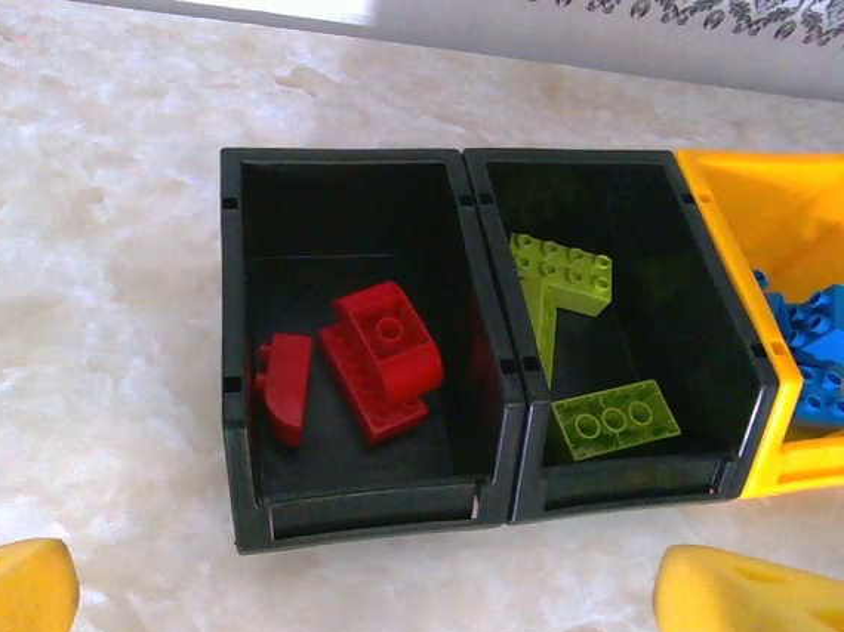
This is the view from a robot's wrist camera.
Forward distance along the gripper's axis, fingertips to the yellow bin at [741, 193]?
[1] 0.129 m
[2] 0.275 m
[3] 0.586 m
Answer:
[2] 0.275 m
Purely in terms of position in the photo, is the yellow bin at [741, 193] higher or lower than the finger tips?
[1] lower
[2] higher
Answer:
[2] higher
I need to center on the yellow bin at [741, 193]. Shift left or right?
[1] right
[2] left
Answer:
[1] right
